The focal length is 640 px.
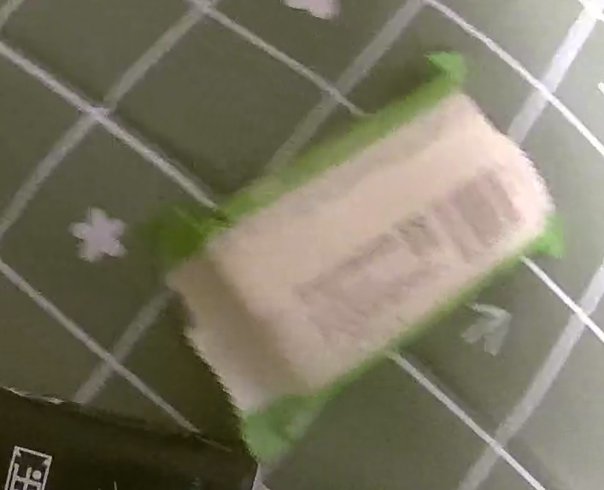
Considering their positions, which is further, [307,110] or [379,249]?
[307,110]

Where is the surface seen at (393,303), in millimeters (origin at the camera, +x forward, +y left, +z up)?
(149, -22, -13)

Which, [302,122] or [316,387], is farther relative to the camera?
[302,122]

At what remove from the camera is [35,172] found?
16.3 cm

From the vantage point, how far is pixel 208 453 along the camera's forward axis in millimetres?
117

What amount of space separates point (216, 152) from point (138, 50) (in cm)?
3.9

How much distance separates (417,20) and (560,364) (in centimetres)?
10.9

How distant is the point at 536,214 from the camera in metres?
0.161

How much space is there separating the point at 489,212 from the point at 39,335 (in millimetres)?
119

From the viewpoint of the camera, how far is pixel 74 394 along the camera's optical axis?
152mm

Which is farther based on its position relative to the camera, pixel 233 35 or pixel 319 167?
pixel 233 35

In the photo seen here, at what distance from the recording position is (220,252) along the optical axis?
0.473ft

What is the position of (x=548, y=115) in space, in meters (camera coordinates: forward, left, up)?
(0.189, -0.079, 0.042)

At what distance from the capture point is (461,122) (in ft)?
0.525

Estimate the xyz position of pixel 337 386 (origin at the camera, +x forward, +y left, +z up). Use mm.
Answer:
(161, -10, -35)

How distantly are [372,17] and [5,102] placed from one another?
4.37 inches

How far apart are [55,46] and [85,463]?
0.399 feet

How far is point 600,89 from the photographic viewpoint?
0.195 m

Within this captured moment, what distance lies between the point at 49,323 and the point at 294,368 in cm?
6.5

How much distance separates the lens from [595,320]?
0.582 feet

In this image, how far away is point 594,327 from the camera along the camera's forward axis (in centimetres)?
17.7
